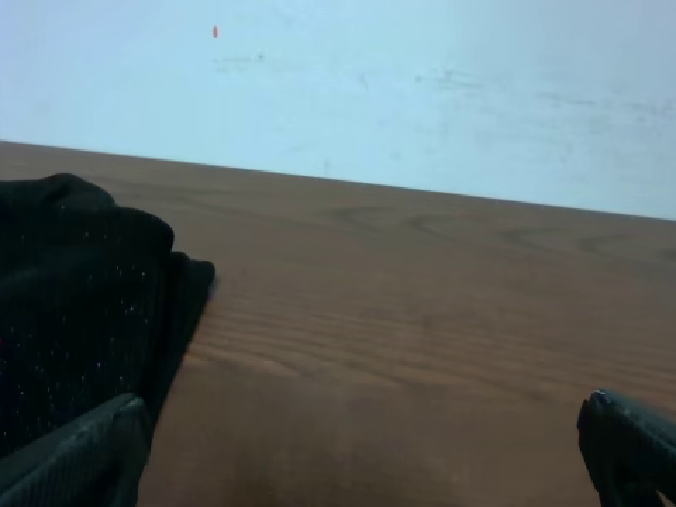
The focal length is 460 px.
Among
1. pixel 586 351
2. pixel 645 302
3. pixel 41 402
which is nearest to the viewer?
pixel 41 402

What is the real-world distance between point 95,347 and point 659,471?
0.267 metres

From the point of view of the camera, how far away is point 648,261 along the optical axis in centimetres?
49.6

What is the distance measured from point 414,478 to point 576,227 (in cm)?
42.1

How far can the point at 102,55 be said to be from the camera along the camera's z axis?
0.571 m

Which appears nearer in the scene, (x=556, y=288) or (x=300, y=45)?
(x=556, y=288)

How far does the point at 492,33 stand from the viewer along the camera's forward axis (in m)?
0.509

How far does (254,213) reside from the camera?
52.1cm

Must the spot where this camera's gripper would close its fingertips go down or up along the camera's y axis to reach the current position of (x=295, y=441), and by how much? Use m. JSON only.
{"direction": "down", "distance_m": 0.079}

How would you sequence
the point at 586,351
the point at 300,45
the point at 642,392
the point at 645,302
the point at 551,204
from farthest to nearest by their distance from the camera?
the point at 551,204
the point at 300,45
the point at 645,302
the point at 586,351
the point at 642,392

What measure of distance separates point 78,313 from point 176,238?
0.664ft

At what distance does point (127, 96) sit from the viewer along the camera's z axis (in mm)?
593

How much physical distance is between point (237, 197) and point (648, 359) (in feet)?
1.464

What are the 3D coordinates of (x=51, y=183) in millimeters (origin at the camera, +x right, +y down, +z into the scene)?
(-202, -49, 335)

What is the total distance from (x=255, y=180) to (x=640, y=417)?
0.552 m

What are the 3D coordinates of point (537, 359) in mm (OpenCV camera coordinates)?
(157, 84, 350)

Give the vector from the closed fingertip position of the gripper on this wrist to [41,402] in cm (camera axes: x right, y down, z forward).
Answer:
(-14.9, 3.8, 13.5)

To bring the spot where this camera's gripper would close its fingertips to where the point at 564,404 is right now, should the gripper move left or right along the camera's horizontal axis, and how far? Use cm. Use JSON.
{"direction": "right", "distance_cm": 15.5}

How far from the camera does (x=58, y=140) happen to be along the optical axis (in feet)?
2.082

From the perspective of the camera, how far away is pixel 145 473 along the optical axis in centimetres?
25.5

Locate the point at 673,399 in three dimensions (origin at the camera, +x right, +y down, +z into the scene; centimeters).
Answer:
(25.1, 10.9, 32.3)

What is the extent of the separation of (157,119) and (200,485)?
0.489 metres

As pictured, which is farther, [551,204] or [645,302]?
[551,204]

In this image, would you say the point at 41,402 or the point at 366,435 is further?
the point at 366,435

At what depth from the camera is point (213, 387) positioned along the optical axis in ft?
1.009

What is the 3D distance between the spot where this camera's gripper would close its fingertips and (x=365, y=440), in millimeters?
202

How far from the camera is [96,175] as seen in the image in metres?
0.572
